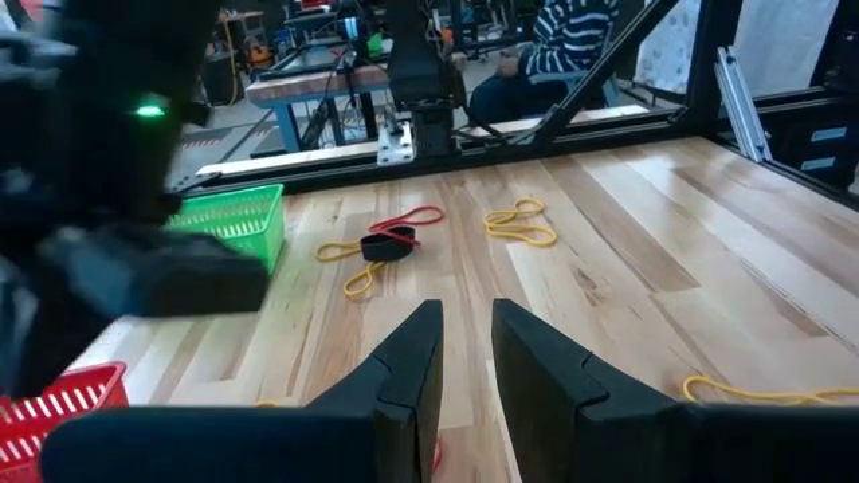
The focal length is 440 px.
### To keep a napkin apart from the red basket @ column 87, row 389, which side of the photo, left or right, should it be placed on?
right

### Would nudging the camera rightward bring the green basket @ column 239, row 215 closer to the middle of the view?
no

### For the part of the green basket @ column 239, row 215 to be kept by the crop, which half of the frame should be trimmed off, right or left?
right

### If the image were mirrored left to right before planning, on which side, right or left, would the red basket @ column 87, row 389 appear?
right

